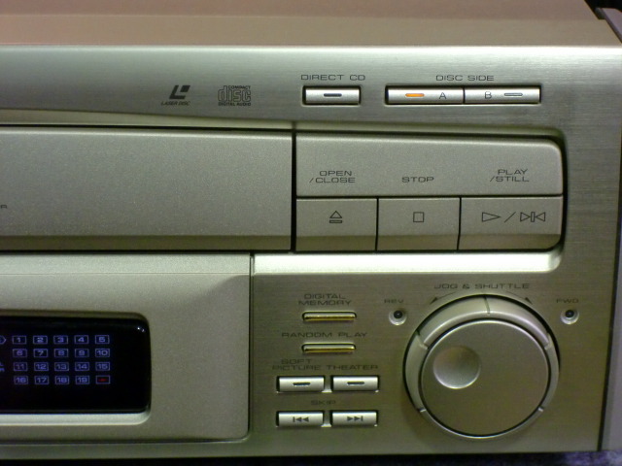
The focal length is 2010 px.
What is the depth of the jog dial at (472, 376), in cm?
57.1
